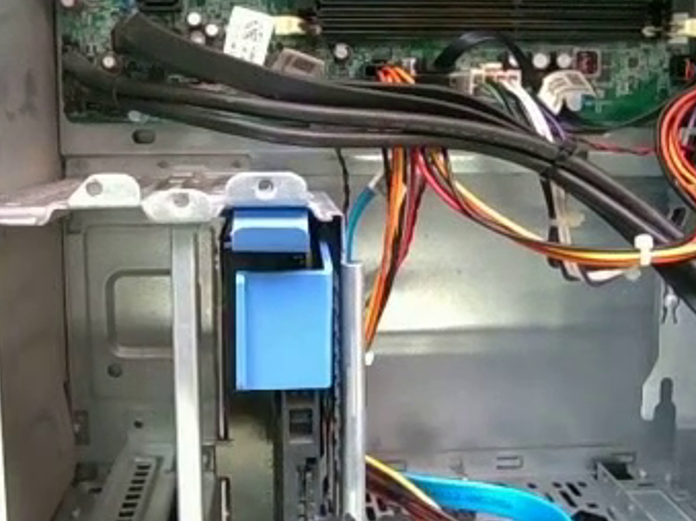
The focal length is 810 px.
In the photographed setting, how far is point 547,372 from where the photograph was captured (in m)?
0.35

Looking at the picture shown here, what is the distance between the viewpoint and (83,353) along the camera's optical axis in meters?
0.33

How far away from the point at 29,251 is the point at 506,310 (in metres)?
0.19

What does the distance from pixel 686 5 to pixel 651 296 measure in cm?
12.2

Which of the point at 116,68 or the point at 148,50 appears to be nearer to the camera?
the point at 148,50

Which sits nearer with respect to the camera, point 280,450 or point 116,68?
point 280,450

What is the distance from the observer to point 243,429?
0.18 m

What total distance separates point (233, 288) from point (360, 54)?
155 mm

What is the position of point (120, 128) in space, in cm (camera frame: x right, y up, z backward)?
(-8.8, 5.1, -30.8)

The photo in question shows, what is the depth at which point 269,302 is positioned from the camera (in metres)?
0.18

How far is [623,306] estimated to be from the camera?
0.35 meters

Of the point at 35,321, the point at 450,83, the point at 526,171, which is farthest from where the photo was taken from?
the point at 526,171

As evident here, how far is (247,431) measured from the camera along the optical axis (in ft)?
0.61

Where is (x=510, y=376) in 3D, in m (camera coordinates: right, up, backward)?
(0.069, -0.049, -0.354)

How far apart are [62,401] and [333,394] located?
0.16 metres

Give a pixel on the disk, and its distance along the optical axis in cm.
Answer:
[280,321], 17.8 cm

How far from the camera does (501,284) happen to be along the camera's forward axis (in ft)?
1.14

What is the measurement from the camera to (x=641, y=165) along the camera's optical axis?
327 millimetres
